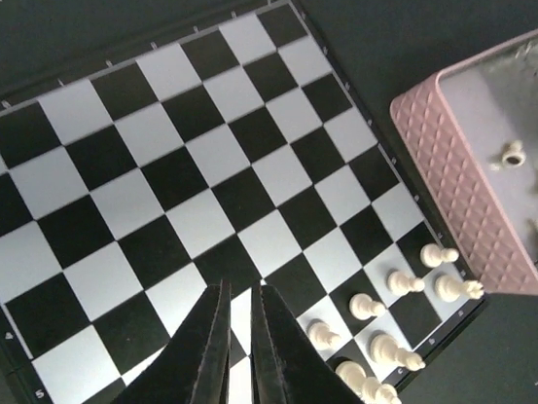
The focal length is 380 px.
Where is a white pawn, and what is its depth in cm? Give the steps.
Location: (362, 307)
Edge pixels: (350, 300), (379, 316)
Span in the image = √((379 − 350)² + (316 − 300)²) = 33 px
True span ≈ 2.1 cm
Depth = focal length × true span / span in the image = 380 × 2.1 / 33 = 24.2 cm
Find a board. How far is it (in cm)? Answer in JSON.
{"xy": [206, 151], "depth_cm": 24.2}
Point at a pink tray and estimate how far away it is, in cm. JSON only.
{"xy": [492, 248], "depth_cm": 26.8}
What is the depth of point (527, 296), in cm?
30.4
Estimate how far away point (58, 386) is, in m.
0.193
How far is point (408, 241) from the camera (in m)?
0.266
